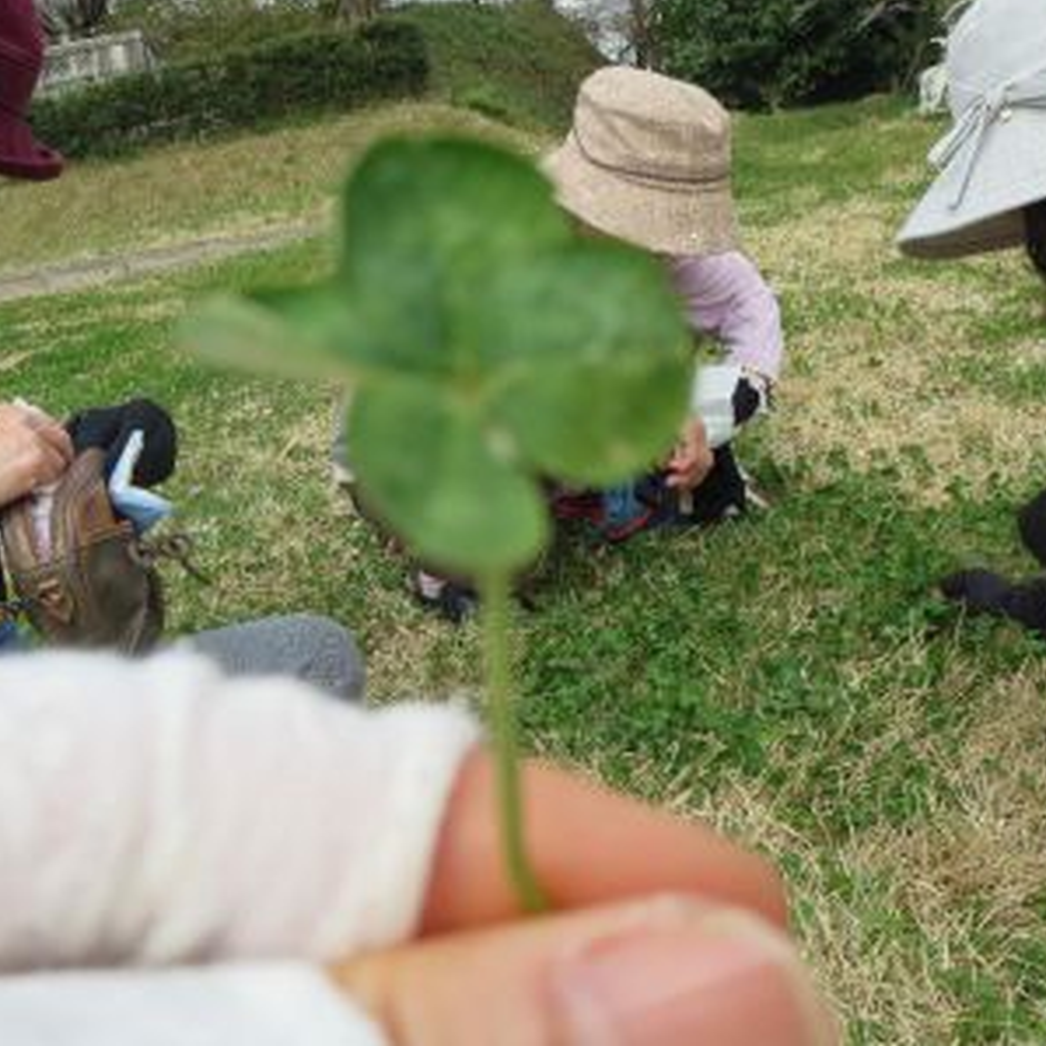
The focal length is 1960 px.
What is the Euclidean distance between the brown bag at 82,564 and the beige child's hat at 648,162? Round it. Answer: Around 94 cm.
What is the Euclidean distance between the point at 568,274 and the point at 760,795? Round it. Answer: Around 125 cm.
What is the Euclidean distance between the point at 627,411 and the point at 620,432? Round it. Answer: Around 1 cm.
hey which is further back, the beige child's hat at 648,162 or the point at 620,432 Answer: The beige child's hat at 648,162 is the more distant one.
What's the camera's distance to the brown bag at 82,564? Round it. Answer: 170 cm or so.
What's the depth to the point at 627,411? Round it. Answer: 79 cm, roughly.
